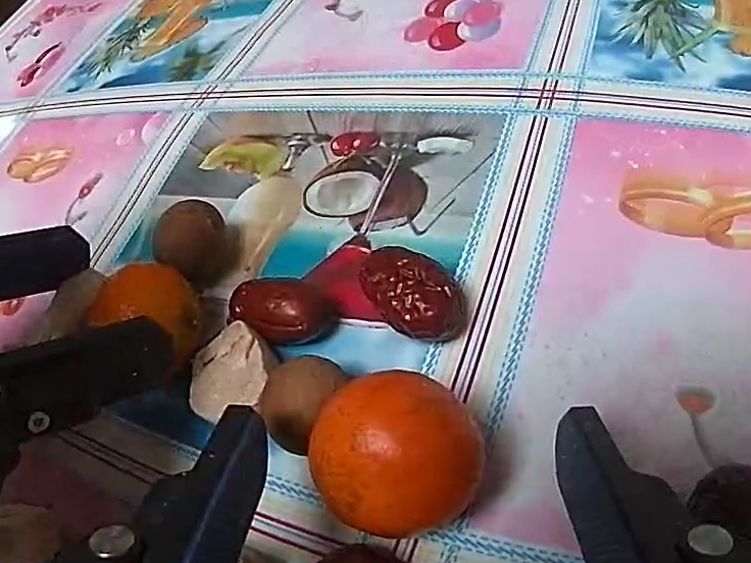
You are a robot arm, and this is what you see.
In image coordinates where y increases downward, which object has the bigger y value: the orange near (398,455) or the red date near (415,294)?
The orange.
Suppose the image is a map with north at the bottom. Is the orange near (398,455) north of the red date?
Yes.
